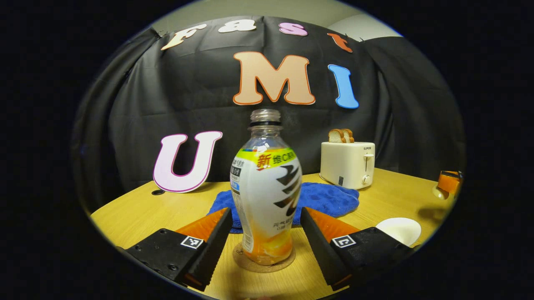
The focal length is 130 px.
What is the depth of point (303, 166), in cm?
54.5
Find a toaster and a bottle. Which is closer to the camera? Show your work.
Toaster: at (347, 157), depth: about 32.1 cm
Bottle: at (265, 171), depth: about 8.9 cm
Compare the depths: 8.9 < 32.1
Closer: bottle
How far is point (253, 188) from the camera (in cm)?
8.9
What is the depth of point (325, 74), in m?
0.532
